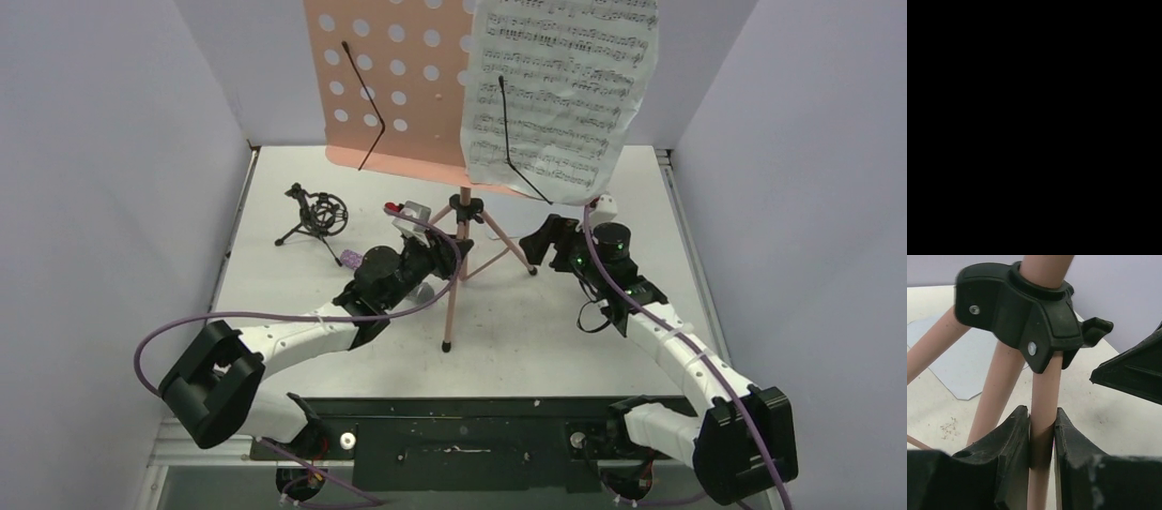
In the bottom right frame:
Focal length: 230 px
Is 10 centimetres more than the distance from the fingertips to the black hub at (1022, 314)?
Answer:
yes
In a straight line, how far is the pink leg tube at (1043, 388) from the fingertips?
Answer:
4.1 centimetres away.
